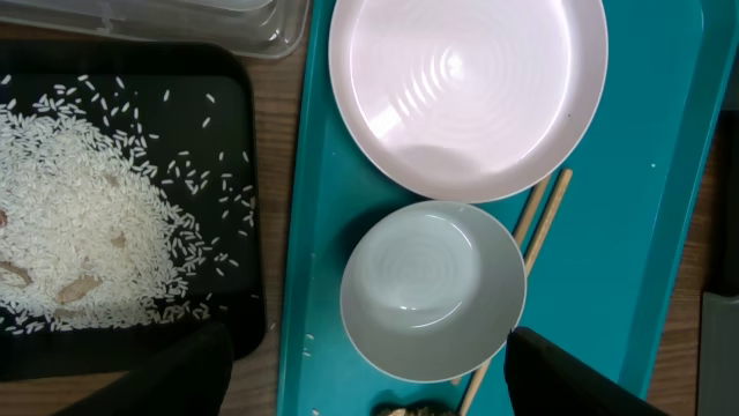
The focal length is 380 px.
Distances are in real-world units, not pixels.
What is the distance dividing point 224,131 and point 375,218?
0.117 meters

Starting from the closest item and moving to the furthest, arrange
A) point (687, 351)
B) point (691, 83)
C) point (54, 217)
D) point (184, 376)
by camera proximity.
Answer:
1. point (184, 376)
2. point (54, 217)
3. point (691, 83)
4. point (687, 351)

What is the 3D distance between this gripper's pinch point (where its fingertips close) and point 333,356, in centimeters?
20.2

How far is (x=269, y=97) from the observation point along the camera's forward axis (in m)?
0.245

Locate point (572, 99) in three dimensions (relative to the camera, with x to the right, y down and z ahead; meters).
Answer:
(0.141, -0.076, 0.260)

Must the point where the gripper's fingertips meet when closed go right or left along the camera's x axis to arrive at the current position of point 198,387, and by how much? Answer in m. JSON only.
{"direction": "left", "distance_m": 0.035}

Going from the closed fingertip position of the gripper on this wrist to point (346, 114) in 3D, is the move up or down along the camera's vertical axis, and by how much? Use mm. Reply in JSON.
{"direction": "up", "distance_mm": 92}

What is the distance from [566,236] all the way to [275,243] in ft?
0.725

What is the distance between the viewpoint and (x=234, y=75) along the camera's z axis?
0.772 feet

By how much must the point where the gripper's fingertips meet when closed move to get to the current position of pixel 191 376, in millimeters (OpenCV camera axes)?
(-35, 0, -21)

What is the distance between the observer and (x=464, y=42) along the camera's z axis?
0.251m

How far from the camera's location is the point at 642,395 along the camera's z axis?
31.2cm

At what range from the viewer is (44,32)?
0.219m

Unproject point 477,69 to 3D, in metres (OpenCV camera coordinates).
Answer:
(0.073, -0.095, 0.256)

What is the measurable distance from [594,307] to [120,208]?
0.360 meters

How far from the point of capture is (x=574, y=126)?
0.258 meters

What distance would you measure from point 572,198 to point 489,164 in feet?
0.250

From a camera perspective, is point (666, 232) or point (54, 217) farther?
point (666, 232)

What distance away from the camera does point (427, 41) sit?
9.74 inches

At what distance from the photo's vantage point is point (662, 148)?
0.290 metres

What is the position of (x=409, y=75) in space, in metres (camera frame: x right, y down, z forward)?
(0.026, -0.089, 0.249)

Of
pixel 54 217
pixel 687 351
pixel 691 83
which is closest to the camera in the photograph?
pixel 54 217

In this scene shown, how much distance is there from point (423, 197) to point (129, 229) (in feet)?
0.649

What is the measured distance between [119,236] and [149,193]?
34 millimetres

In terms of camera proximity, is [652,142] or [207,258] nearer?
[207,258]

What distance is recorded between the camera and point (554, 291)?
0.298 metres
